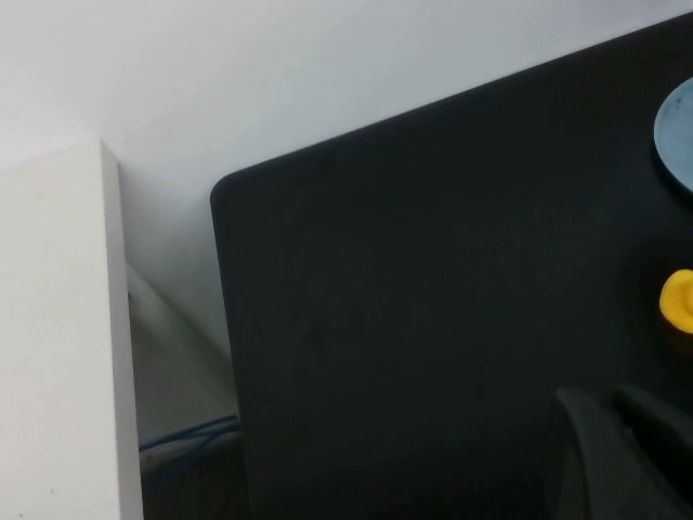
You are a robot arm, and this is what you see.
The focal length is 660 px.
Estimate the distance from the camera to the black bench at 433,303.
59.4 centimetres
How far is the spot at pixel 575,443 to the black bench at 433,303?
49.8 centimetres
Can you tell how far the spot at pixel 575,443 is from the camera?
9.7 centimetres
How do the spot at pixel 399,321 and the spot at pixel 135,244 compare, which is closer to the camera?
the spot at pixel 399,321
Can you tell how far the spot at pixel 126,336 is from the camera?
56.6 centimetres
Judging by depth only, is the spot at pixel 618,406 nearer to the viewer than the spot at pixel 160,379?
yes
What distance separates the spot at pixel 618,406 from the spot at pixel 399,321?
48.8 centimetres
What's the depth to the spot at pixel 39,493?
47.6 centimetres
